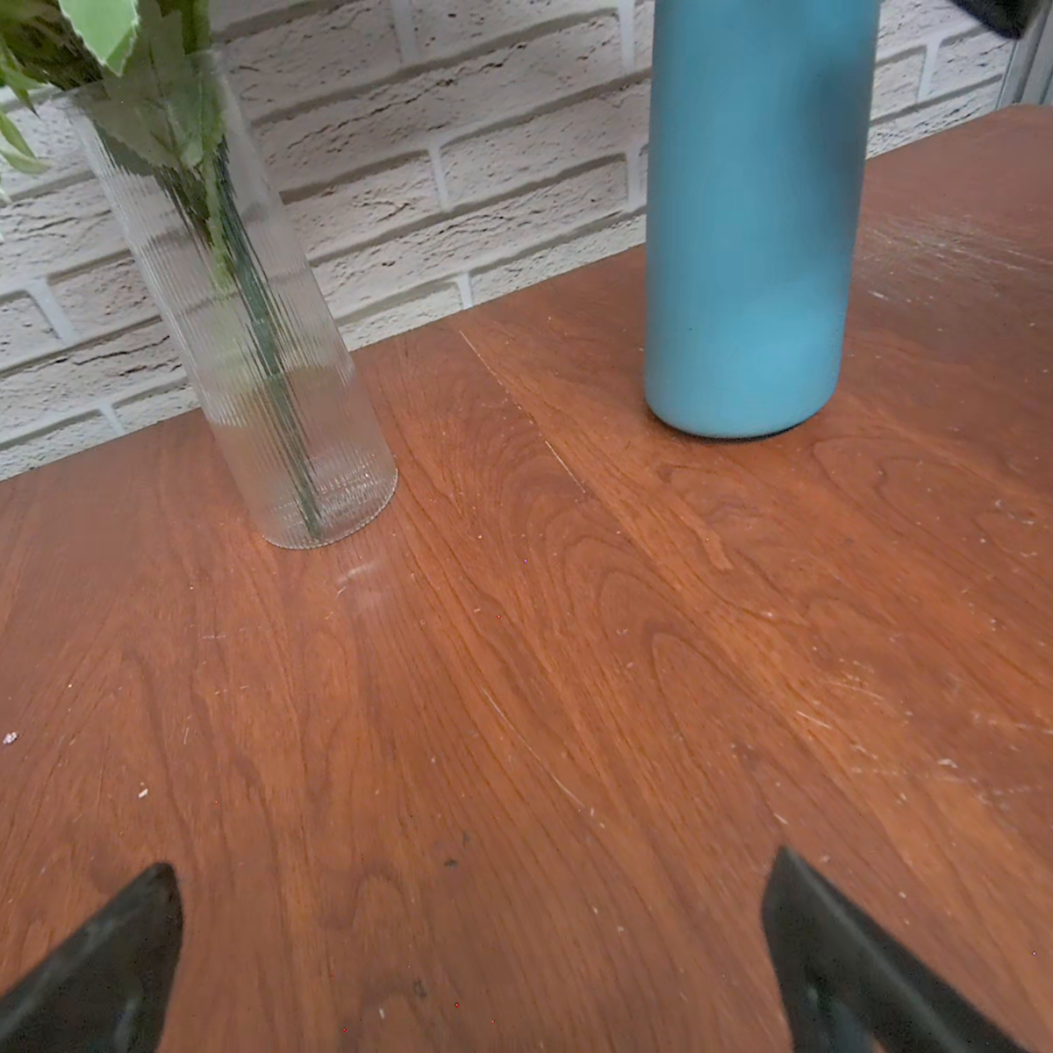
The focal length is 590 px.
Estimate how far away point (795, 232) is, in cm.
25.5
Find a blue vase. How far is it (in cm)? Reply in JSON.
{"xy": [762, 68], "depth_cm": 22.1}
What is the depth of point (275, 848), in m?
0.216
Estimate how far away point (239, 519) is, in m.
0.366
